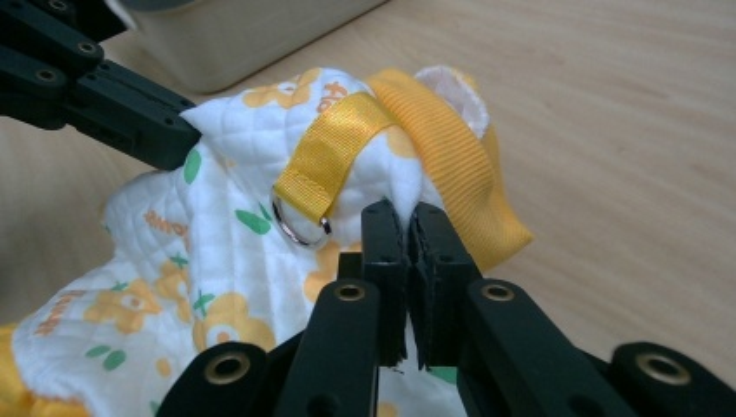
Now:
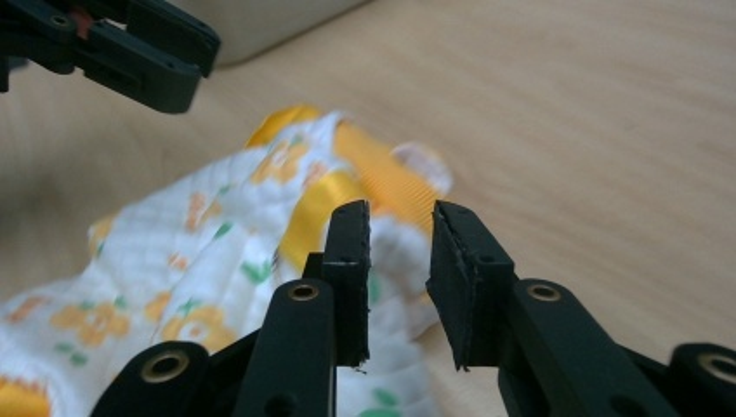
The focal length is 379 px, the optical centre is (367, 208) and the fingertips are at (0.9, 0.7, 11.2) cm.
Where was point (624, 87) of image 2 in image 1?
[614, 106]
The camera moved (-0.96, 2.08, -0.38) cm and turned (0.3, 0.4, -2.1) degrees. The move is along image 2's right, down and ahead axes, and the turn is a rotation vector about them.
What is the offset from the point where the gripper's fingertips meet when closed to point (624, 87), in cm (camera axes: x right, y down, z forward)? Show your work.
In image 1: (614, 106)
Lens distortion: small
Corrected for the turn = (614, 106) rotated by (-0.3, -0.4, 2.1) degrees = (613, 118)
Disparity in y = 118 - 87 = 31 px
Pixels from centre = 118 - 208 = -90 px
Depth = (focal length * move down - pixels from centre * move ahead) / disparity = (379 * 2.08 - (-90) * (-0.38)) / 31 = (788.32 - 34.2) / 31 = 754.12 / 31 = 24.3 cm
Right of the camera: about 16.7 cm
Down from the camera: about -7.8 cm
From the fingertips = (right, down, depth) - fingertips = (16.7, -7.8, 24.3) - (0.9, 0.7, 11.2) = (15.8, -8.5, 13.1) cm
If I closed now, would that point be between the fingertips? no
